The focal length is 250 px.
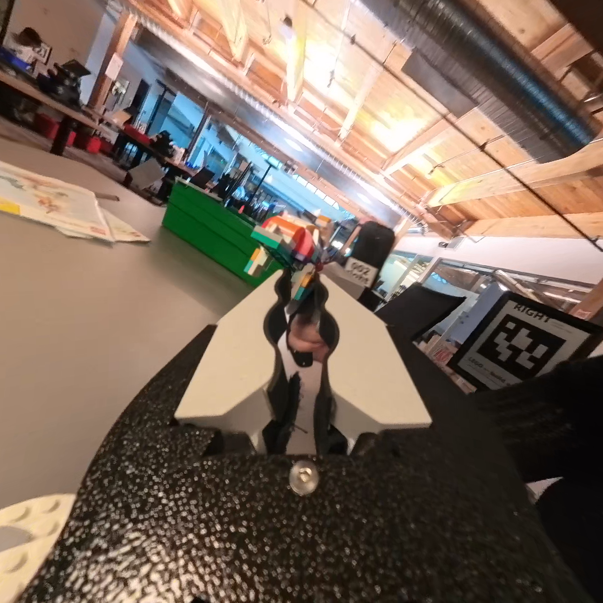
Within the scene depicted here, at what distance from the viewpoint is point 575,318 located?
0.69 metres

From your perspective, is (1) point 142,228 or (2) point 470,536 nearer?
(2) point 470,536

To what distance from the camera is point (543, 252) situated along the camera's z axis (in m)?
3.88

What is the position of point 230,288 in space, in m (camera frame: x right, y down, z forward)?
(-0.123, -0.022, 0.440)

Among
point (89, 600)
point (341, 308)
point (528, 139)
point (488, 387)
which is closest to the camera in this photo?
point (89, 600)

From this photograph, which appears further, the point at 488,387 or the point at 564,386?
the point at 488,387

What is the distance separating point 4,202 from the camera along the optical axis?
265mm

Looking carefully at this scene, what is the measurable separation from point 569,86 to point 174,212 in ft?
12.01

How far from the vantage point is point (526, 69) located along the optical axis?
1.82 metres

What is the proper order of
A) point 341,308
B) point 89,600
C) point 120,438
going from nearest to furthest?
1. point 89,600
2. point 120,438
3. point 341,308

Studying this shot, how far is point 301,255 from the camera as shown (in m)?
0.13

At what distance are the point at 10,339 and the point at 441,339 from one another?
4432mm

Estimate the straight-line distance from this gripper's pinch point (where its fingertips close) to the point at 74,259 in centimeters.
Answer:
24.8

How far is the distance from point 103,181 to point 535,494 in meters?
0.90

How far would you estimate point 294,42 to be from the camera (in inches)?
140.75

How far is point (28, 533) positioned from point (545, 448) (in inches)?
16.36

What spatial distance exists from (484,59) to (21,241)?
9.217 ft

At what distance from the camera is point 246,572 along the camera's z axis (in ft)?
0.13

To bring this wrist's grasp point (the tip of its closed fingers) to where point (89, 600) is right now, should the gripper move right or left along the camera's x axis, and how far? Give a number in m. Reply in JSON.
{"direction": "left", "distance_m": 0.031}

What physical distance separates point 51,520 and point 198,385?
0.300ft

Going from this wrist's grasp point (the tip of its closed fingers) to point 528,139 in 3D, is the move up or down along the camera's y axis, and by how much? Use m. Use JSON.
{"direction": "up", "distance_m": 1.356}

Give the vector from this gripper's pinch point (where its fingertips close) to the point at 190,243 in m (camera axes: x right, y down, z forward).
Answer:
(-0.232, -0.106, 0.378)

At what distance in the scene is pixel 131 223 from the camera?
1.442 feet

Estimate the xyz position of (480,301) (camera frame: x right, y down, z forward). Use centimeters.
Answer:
(270.5, 0.2, 383.3)

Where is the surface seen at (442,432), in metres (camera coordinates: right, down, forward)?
(0.034, 0.032, 0.061)

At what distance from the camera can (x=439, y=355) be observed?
11.936 feet

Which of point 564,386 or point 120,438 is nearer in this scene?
point 120,438
